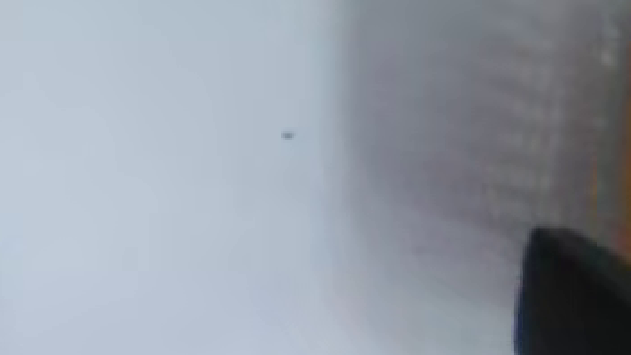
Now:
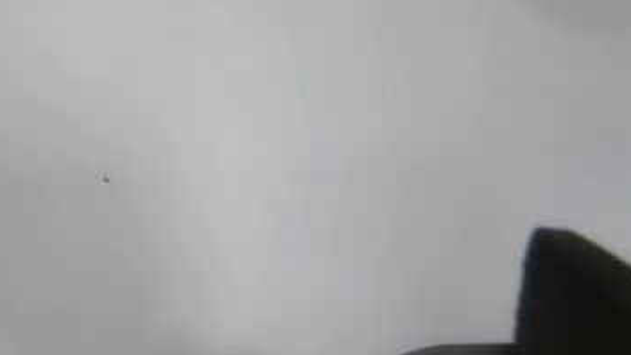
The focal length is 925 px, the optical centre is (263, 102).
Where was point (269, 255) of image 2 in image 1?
out of view
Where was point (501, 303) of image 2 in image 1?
out of view
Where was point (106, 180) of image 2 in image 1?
out of view
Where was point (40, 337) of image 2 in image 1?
out of view
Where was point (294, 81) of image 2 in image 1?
out of view
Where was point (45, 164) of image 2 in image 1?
out of view
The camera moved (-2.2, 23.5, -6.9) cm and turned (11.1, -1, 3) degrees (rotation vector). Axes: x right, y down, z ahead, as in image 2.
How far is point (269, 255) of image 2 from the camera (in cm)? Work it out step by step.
Same point in image 1: out of view, so can't triangulate
Estimated depth ≈ 35.7 cm
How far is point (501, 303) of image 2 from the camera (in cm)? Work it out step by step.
Same point in image 1: out of view, so can't triangulate
Estimated depth ≈ 36.3 cm
